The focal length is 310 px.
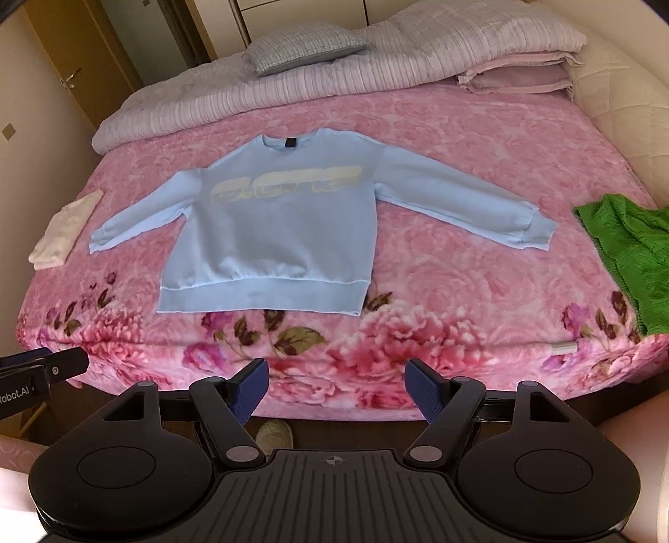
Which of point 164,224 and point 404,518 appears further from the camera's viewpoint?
point 164,224

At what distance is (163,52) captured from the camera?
225.0 cm

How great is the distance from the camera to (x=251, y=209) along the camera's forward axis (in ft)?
2.058

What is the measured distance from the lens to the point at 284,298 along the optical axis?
497 millimetres

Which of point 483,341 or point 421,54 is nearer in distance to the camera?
point 483,341

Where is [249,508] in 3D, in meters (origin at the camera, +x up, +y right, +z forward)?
(-0.037, -0.015, 0.042)

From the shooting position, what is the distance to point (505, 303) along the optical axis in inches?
17.07

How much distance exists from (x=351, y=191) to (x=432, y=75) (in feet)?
1.703

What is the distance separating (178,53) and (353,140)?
3230 millimetres

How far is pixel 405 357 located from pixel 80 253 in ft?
3.095

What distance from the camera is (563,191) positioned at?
52.4cm

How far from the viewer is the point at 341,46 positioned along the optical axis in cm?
79.3

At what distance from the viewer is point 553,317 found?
404mm

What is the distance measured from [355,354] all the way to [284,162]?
1.677ft

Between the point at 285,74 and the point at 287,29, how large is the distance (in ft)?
0.972

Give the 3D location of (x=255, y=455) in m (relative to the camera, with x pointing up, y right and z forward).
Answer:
(-0.035, -0.017, 0.058)

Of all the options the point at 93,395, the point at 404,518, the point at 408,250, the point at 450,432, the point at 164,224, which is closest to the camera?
the point at 404,518

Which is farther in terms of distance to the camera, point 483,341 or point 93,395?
point 93,395

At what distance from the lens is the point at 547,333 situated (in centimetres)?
39.6

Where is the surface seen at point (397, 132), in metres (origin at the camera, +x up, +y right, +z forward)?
(0.398, 0.156, 0.706)

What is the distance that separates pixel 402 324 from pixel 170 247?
0.529 metres

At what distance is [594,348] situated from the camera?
36.5cm

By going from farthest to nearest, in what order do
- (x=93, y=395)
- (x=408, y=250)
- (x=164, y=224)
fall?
1. (x=93, y=395)
2. (x=164, y=224)
3. (x=408, y=250)
